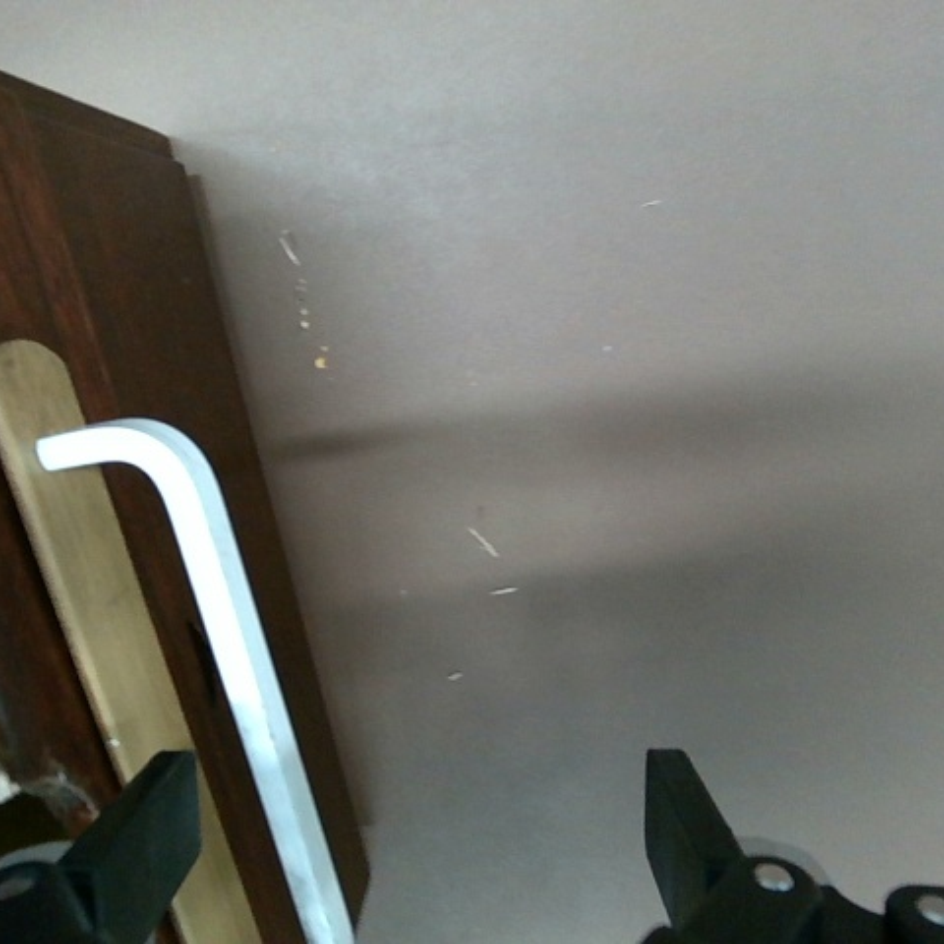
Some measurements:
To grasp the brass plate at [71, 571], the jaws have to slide left.
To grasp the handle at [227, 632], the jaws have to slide left.
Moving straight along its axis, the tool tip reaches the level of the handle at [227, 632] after 0.01 m.
